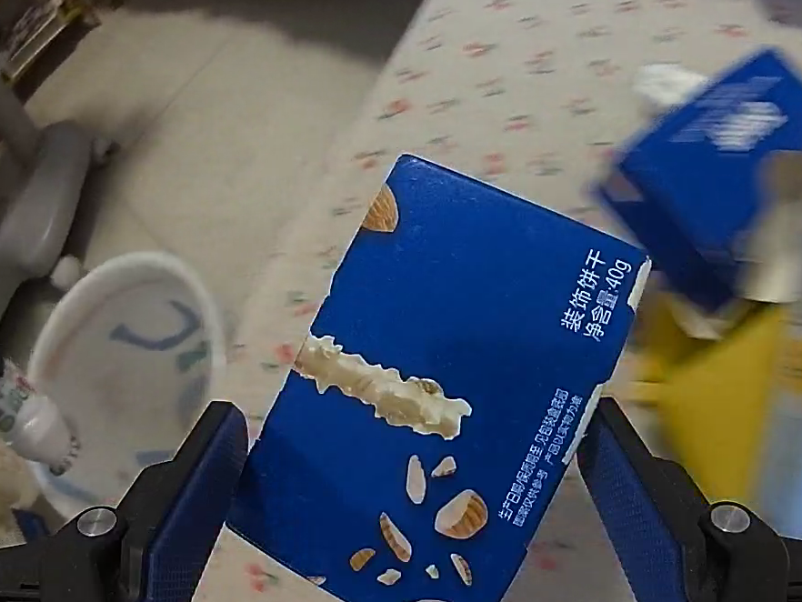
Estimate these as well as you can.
- For my lab report, what is the width of the small blue box at (422, 429)?
(A) 30 mm
(B) 55 mm
(C) 16 mm
(D) 9 mm
- B
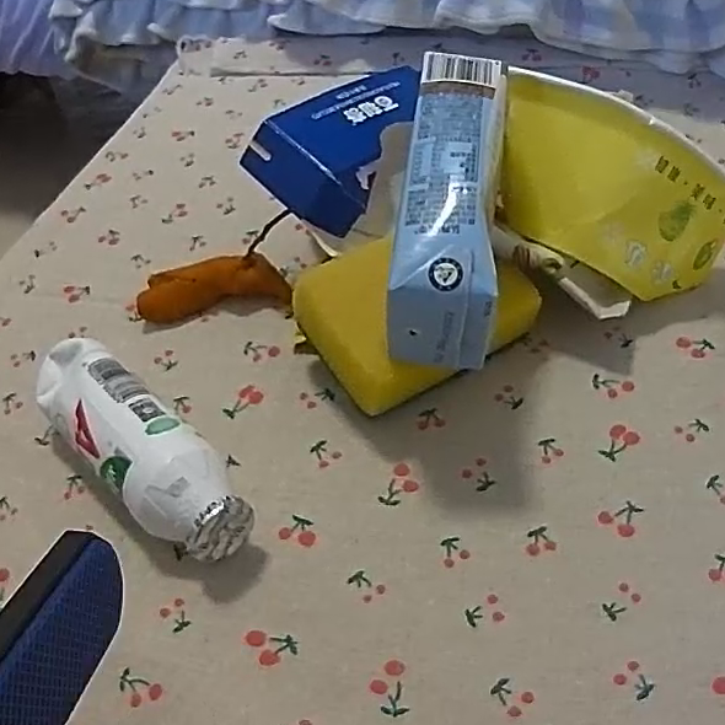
- For my lab report, what is the width of the light blue carton?
(A) 17 mm
(B) 58 mm
(C) 31 mm
- C
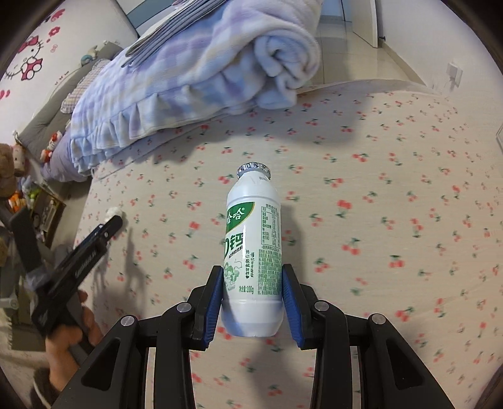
- For my lab report, what is the width of the white bottle?
(A) 72 mm
(B) 33 mm
- B
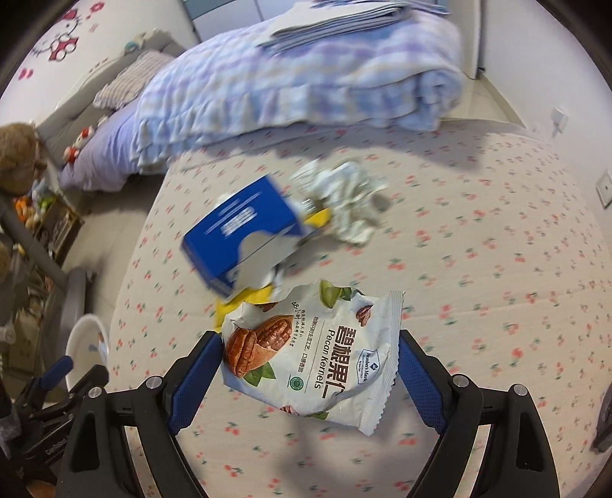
- For my lab report, what is the width of the blue carton?
(A) 95 mm
(B) 31 mm
(C) 18 mm
(D) 55 mm
- A
